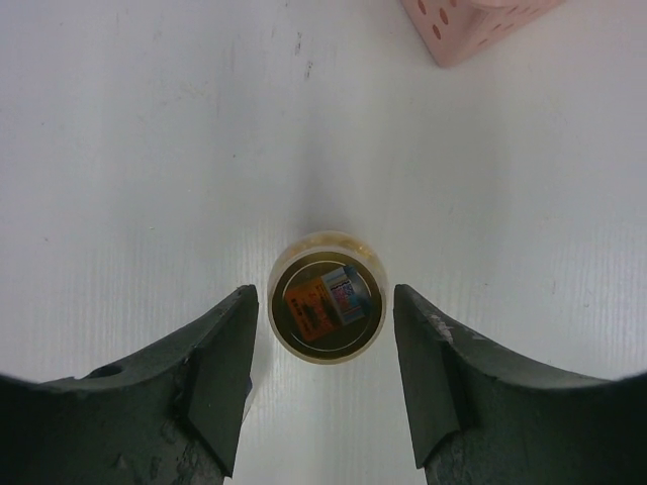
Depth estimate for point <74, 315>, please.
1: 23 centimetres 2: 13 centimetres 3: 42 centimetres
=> 1
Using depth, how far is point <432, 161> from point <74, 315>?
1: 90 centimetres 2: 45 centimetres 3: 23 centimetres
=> 3
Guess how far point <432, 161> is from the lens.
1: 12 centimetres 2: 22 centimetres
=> 2
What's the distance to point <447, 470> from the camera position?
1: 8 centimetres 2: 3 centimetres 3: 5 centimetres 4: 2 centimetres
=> 1
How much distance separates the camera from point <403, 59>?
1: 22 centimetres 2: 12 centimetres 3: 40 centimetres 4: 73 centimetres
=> 1
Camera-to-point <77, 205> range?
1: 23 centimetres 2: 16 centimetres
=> 1
